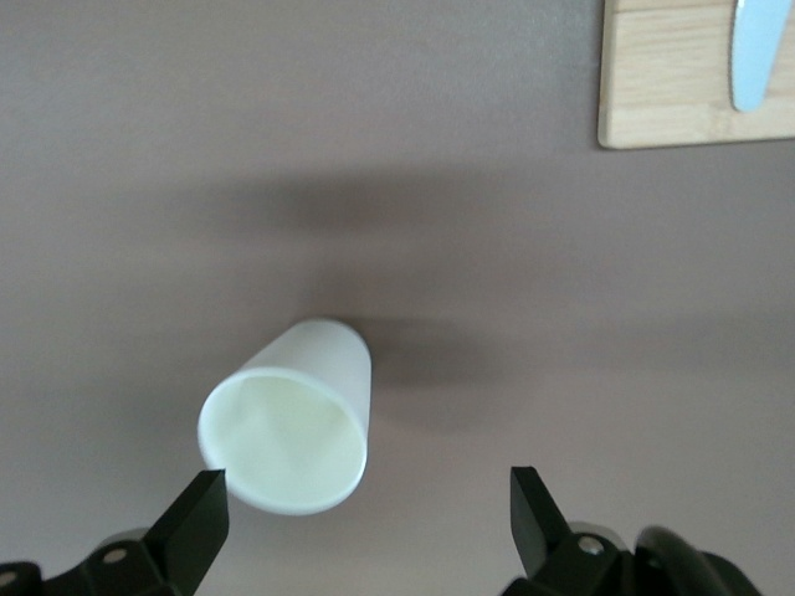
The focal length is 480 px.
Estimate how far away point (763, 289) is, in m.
0.248
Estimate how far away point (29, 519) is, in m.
0.360
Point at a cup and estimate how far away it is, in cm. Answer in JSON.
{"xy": [275, 443], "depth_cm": 24.2}
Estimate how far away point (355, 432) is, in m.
0.233
